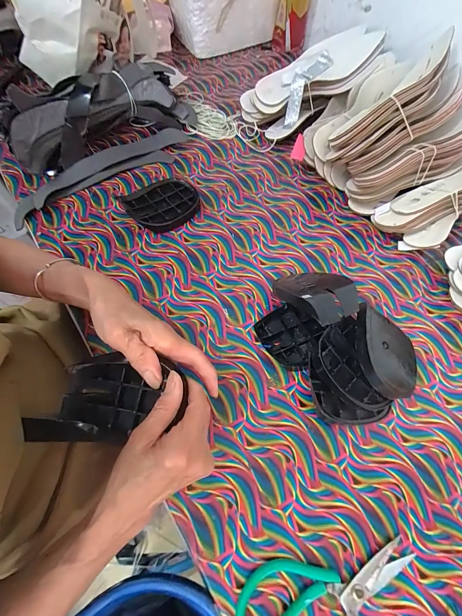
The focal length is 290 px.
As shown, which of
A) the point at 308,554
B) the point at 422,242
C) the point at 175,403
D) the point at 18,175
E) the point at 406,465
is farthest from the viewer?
the point at 18,175

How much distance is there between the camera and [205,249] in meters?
0.46

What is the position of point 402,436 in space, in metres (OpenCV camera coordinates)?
(0.211, 0.158, 0.356)

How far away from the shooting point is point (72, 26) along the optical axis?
0.51m

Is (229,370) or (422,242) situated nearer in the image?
(229,370)

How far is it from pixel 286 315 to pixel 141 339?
0.22 meters

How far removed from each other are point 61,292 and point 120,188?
27.4 cm

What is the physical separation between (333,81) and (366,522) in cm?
74.5

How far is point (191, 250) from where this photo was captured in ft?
1.51

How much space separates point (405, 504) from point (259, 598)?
18.5 cm

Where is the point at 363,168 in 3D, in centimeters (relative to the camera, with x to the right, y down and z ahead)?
(20.5, -21.6, 44.8)

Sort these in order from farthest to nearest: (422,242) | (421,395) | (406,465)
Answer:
(422,242) > (421,395) > (406,465)

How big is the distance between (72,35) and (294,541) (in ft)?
2.79

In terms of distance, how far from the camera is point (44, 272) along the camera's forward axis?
1.106 feet

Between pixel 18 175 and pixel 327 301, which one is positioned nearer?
pixel 327 301

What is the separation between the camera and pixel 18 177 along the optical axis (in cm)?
51.8

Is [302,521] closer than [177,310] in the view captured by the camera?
Yes

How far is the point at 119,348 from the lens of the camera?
27.2cm

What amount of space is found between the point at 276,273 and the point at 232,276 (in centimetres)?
6.9

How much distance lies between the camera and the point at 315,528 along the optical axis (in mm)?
314

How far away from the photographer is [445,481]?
33.8 cm

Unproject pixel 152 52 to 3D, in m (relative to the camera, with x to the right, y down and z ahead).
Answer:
(-0.199, -0.650, 0.735)

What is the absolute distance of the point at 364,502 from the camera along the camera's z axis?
0.33 m
